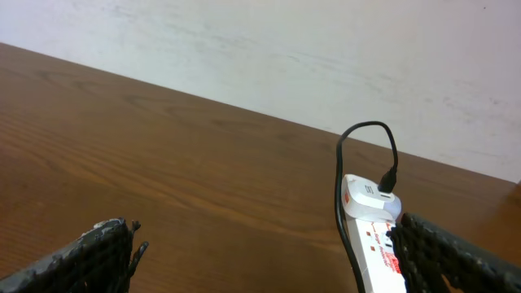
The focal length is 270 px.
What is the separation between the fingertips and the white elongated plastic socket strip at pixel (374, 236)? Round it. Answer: 27 centimeters
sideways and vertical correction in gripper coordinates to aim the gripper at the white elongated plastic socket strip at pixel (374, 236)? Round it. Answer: right 14 centimeters, down 16 centimeters
